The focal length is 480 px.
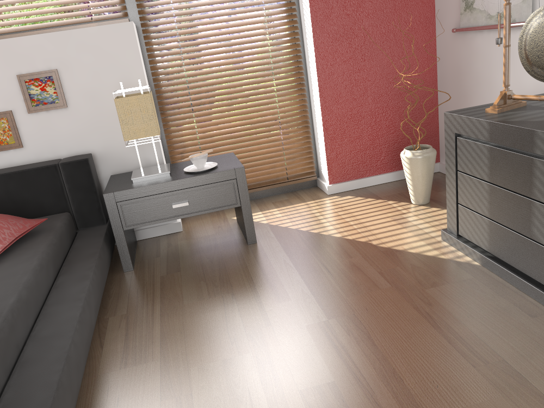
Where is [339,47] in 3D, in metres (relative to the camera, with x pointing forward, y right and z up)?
(2.92, 0.41, 0.95)

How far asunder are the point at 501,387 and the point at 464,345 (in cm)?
20

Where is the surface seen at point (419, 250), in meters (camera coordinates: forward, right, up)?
(2.22, 0.68, -0.21)

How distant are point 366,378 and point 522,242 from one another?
31.2 inches

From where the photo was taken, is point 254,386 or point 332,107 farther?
point 332,107

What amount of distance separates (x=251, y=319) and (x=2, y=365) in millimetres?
845

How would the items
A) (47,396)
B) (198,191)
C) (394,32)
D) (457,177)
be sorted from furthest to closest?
(394,32), (198,191), (457,177), (47,396)

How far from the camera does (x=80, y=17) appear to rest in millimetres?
2786

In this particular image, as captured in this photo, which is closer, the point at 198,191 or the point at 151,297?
the point at 151,297

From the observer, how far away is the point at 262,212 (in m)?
3.02

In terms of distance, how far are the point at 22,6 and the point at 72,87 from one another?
573 mm

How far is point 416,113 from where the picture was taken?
124 inches

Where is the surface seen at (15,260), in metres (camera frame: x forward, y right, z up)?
(1.97, -1.05, -0.23)

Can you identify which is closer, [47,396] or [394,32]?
[47,396]

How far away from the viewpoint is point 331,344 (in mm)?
1649

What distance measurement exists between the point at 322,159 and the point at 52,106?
1641mm

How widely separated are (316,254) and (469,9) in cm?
159

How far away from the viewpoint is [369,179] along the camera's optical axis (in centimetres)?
319

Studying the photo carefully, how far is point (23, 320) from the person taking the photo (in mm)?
1617

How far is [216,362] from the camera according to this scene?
5.40ft

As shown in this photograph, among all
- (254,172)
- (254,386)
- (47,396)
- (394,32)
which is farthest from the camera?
(254,172)

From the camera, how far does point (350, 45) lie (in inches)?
115

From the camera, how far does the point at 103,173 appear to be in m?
2.73
